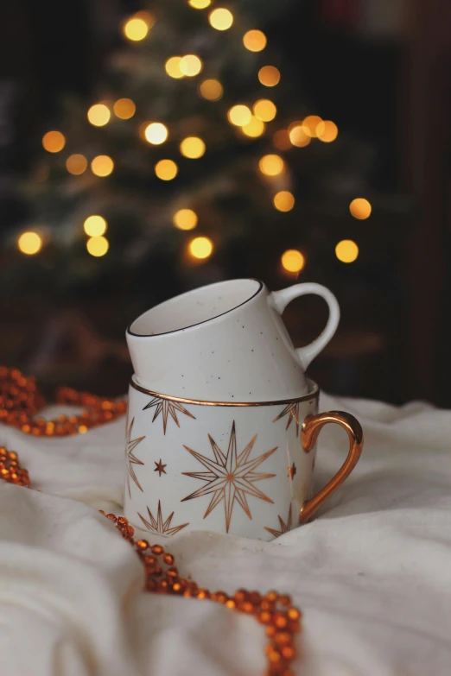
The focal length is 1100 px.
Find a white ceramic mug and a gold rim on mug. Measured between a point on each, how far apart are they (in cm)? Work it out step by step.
White ceramic mug: pixel (226, 463), depth: about 51.5 cm
Gold rim on mug: pixel (200, 402), depth: about 51.2 cm
Offset in the image plane: about 3.1 cm
Depth offset = 51.5 - 51.2 = 0.3 cm
Distance = sqrt(offset in the image plane^2 + depth offset^2) = sqrt(3.1^2 + 0.3^2) = 3.1 cm
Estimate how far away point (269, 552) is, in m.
0.51
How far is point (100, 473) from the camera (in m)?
0.61
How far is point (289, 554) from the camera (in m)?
0.51
